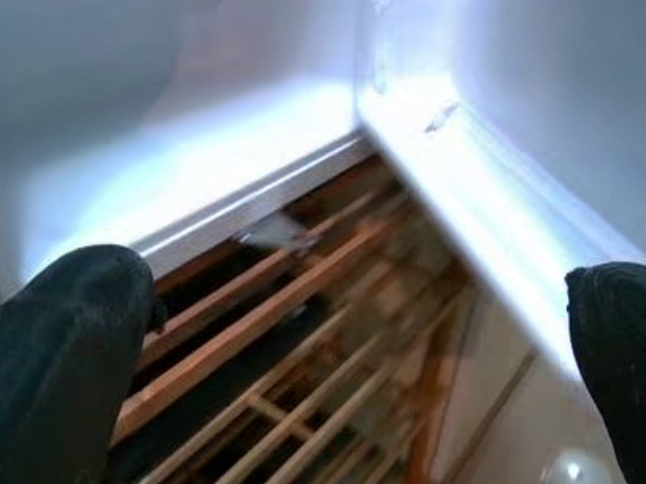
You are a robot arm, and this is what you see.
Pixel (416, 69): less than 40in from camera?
Yep.
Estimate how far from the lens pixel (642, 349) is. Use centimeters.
8.2cm from the camera.
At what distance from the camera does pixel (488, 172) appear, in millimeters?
The depth is 394mm.
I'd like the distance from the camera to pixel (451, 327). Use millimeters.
It's roughly 781mm from the lens.
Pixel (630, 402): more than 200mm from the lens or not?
Nope.
